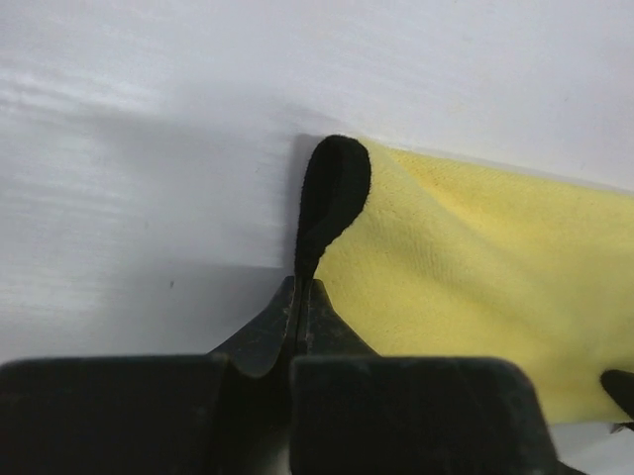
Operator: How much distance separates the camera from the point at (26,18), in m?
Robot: From where the picture was taken, the point at (26,18) is about 0.105 meters away.
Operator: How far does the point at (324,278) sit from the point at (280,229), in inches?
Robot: distance from the point at (280,229) to the point at (324,278) is roughly 1.1 inches
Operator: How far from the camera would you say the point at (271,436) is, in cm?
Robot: From where the picture was taken, the point at (271,436) is about 6.2 centimeters away.
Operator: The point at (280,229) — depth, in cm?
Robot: The distance from the camera to the point at (280,229) is 14.2 centimeters.
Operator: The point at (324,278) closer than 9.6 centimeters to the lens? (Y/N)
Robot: N
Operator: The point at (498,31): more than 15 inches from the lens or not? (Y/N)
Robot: N
